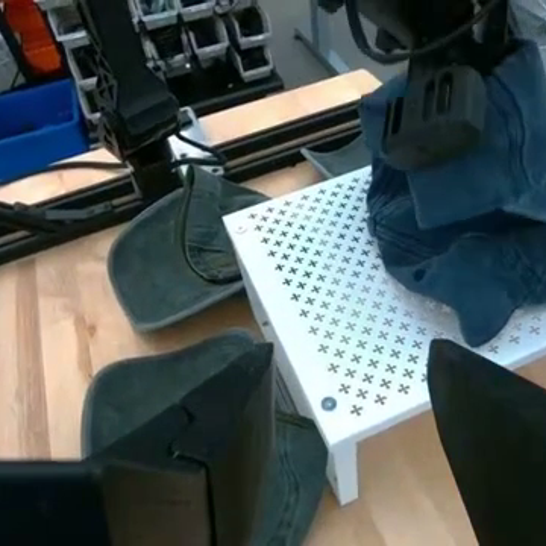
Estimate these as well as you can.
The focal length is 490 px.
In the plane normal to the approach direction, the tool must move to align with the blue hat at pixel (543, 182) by 13.2 centimeters right and 0.6 centimeters up.
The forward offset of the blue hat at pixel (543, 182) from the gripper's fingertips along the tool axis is 19.4 centimeters.
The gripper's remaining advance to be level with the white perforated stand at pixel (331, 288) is 23.3 centimeters.
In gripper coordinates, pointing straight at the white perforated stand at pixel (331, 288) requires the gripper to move down.
